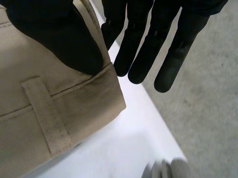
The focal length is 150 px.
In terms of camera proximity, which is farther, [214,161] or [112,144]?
[214,161]

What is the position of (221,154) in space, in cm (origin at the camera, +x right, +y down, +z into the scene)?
(35.4, 22.8, 49.3)

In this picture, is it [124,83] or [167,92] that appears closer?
[124,83]

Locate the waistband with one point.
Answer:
(44, 122)

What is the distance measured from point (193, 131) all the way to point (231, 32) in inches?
13.60

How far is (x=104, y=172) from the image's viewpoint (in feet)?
0.719

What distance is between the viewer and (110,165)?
0.235 m

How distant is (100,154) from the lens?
0.761ft

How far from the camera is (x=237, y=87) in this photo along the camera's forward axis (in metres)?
0.453

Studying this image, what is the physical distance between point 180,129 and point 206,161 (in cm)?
13.9

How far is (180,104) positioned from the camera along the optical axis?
535 millimetres

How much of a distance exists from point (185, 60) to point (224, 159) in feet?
1.184

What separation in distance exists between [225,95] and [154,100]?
0.765ft

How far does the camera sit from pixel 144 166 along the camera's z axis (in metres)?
0.305

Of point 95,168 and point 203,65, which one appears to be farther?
point 203,65

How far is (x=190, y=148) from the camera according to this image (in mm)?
538

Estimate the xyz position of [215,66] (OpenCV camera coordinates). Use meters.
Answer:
(0.319, -0.069, 0.472)

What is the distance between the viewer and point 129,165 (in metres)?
0.270
